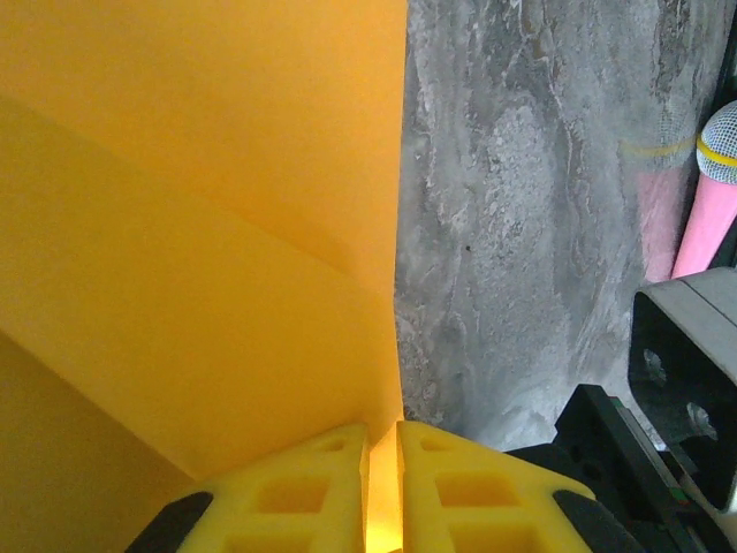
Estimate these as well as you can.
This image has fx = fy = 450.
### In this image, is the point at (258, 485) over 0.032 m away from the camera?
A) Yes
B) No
A

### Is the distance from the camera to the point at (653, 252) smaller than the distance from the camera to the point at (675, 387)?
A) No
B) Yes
A

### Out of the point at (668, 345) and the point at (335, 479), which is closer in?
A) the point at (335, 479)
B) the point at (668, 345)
A

